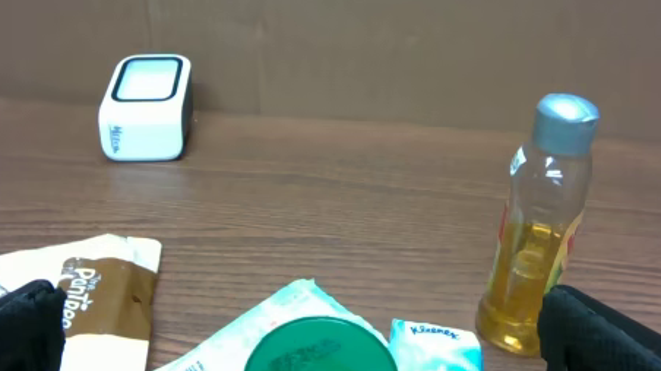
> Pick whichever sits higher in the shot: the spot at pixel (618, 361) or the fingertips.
The fingertips.
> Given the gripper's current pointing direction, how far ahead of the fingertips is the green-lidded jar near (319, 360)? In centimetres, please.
Around 6.3 centimetres.
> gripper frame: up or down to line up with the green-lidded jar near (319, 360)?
Down.
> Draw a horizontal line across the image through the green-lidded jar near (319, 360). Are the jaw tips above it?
Yes.
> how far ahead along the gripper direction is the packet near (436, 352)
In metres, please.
Around 0.123 metres.
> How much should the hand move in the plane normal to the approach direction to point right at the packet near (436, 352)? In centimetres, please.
Right by 7.0 centimetres; down by 15.5 centimetres.
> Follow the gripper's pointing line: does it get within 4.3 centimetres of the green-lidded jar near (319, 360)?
No.
